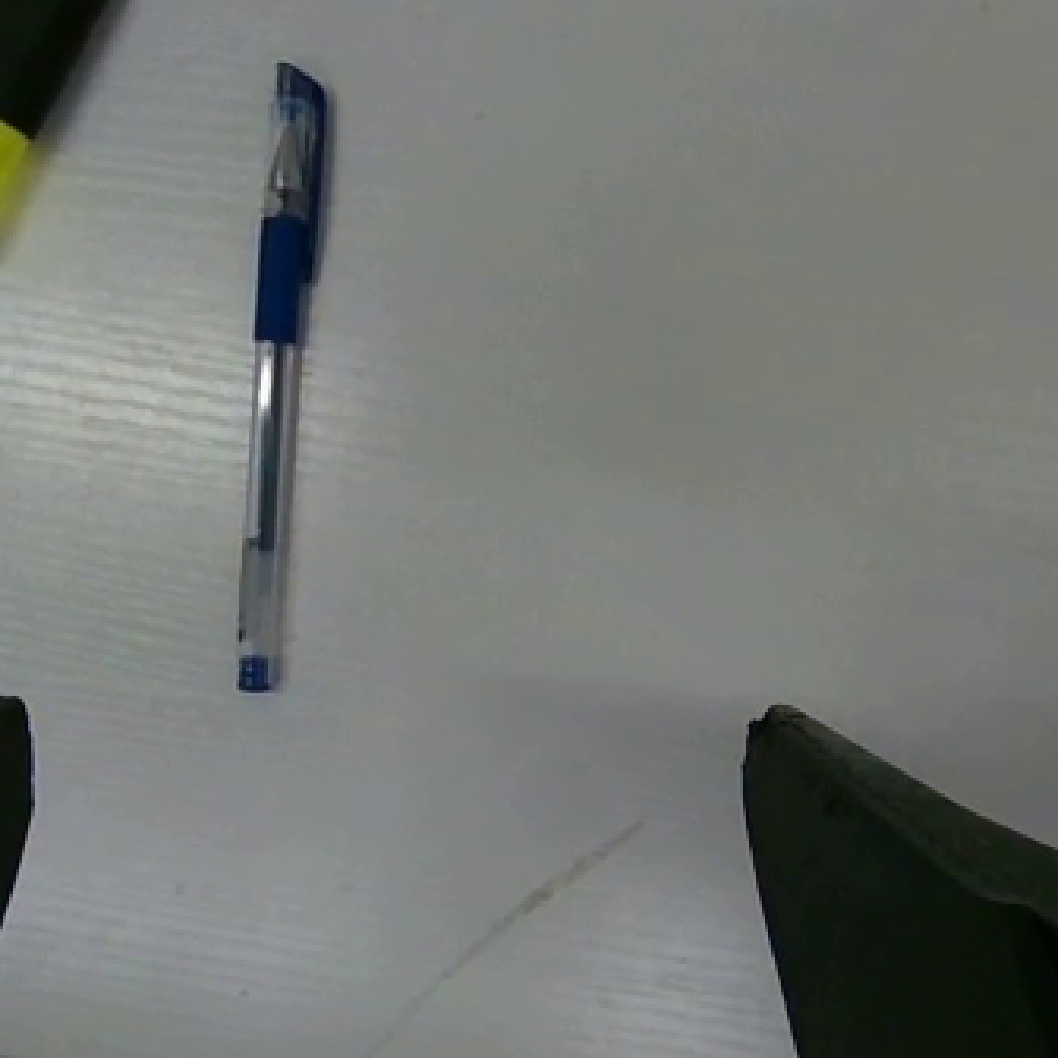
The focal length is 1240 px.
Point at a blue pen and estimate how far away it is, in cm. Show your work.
Position in the image: (288, 262)
Edges: (248, 691), (305, 73)
Span in pixels = √((305 - 248)² + (691 - 73)²) = 621 px
Actual span ≈ 14.7 cm
Distance = focal length · actual span / span in pixels = 1240 · 14.7 / 621 = 29.4 cm
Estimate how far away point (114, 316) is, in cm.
30.2
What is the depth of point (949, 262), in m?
0.284
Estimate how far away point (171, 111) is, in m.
0.298
